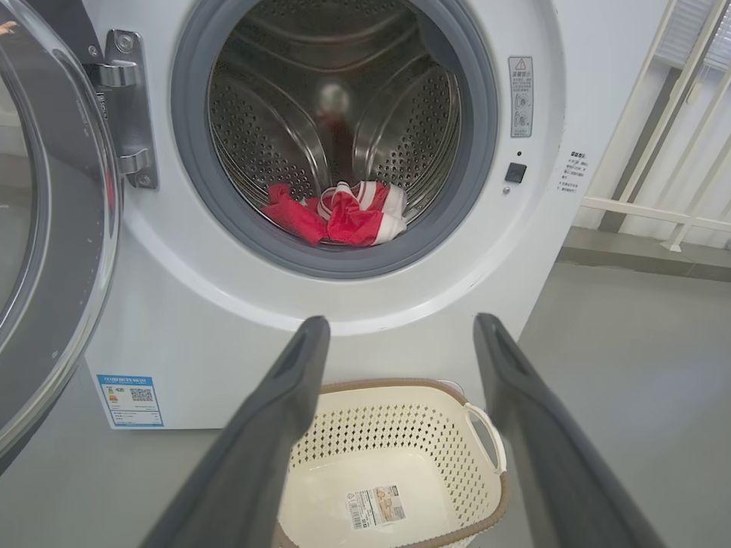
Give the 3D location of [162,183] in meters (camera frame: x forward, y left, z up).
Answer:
(0.387, 0.204, 0.092)

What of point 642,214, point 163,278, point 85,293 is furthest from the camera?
point 642,214

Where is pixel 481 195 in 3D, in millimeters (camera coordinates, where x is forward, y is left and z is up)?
(432, -138, 93)

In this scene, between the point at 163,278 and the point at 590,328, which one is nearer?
the point at 163,278

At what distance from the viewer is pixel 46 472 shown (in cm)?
52.7

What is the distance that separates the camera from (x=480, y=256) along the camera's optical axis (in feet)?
1.557

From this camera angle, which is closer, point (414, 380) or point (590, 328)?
point (414, 380)

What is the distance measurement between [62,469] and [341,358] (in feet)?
1.354

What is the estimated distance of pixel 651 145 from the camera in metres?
1.176

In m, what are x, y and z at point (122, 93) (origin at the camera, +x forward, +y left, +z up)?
(0.319, 0.205, 0.152)

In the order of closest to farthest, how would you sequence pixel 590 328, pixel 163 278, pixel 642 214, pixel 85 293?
pixel 85 293 → pixel 163 278 → pixel 590 328 → pixel 642 214

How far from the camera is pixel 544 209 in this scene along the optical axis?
1.400ft

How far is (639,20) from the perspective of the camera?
12.57 inches

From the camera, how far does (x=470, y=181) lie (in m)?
0.417

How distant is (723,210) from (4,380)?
193.3 centimetres

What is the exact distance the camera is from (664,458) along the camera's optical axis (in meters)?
0.642

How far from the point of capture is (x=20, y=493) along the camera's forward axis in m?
0.499

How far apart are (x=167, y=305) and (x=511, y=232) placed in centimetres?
42.4

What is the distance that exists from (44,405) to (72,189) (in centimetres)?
12.6

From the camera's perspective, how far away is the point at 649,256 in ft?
4.241

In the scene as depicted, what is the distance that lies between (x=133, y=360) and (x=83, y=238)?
313 mm

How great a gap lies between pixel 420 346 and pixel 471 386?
0.442 feet

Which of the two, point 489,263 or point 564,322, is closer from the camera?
point 489,263
